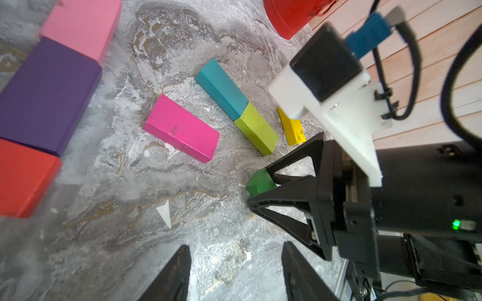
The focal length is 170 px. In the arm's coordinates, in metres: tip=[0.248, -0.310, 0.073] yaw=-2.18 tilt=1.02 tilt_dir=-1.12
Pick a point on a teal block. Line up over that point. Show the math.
Teal block: pixel (213, 78)
Where the gripper would land: (192, 241)
Error right in the picture ≈ -0.001 m
Error up in the picture ≈ 0.142 m
Picture right, in the arm's axes = (cos(yaw), sin(yaw)) = (cos(-2.18), sin(-2.18)) = (-0.572, -0.820)
Picture up, in the arm's axes = (-sin(yaw), cos(yaw)) = (0.820, -0.572)
Move = error right × picture right + error up × picture up = -0.001 × (-0.572, -0.820) + 0.142 × (0.820, -0.572) = (0.117, -0.080) m
Goal = tip + move = (0.248, -0.310) + (0.117, -0.080) = (0.365, -0.390) m
Distance to move = √(0.117² + (-0.080)²) = 0.142 m
Lined up to begin with (within 0.02 m)? 0.142 ≥ 0.02, so no
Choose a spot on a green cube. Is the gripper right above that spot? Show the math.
Green cube: pixel (260, 184)
Where the gripper would land: (192, 241)
Error right in the picture ≈ 0.062 m
Error up in the picture ≈ 0.048 m
Picture right, in the arm's axes = (cos(yaw), sin(yaw)) = (cos(-2.18), sin(-2.18)) = (-0.572, -0.820)
Picture up, in the arm's axes = (-sin(yaw), cos(yaw)) = (0.820, -0.572)
Move = error right × picture right + error up × picture up = 0.062 × (-0.572, -0.820) + 0.048 × (0.820, -0.572) = (0.004, -0.078) m
Goal = tip + move = (0.248, -0.310) + (0.004, -0.078) = (0.252, -0.388) m
Distance to move = √(0.004² + (-0.078)²) = 0.078 m
Lined up (within 0.02 m)? 0.078 ≥ 0.02, so no
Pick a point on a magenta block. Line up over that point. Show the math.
Magenta block: pixel (171, 123)
Where the gripper would land: (192, 241)
Error right in the picture ≈ -0.034 m
Error up in the picture ≈ 0.082 m
Picture right, in the arm's axes = (cos(yaw), sin(yaw)) = (cos(-2.18), sin(-2.18)) = (-0.572, -0.820)
Picture up, in the arm's axes = (-sin(yaw), cos(yaw)) = (0.820, -0.572)
Move = error right × picture right + error up × picture up = -0.034 × (-0.572, -0.820) + 0.082 × (0.820, -0.572) = (0.087, -0.019) m
Goal = tip + move = (0.248, -0.310) + (0.087, -0.019) = (0.335, -0.329) m
Distance to move = √(0.087² + (-0.019)²) = 0.089 m
Lined up to begin with (within 0.02 m)? 0.089 ≥ 0.02, so no
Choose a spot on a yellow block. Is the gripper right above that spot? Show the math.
Yellow block: pixel (292, 126)
Where the gripper would land: (192, 241)
Error right in the picture ≈ 0.136 m
Error up in the picture ≈ 0.139 m
Picture right, in the arm's axes = (cos(yaw), sin(yaw)) = (cos(-2.18), sin(-2.18)) = (-0.572, -0.820)
Picture up, in the arm's axes = (-sin(yaw), cos(yaw)) = (0.820, -0.572)
Move = error right × picture right + error up × picture up = 0.136 × (-0.572, -0.820) + 0.139 × (0.820, -0.572) = (0.036, -0.191) m
Goal = tip + move = (0.248, -0.310) + (0.036, -0.191) = (0.284, -0.501) m
Distance to move = √(0.036² + (-0.191)²) = 0.194 m
Lined up (within 0.02 m)? 0.194 ≥ 0.02, so no
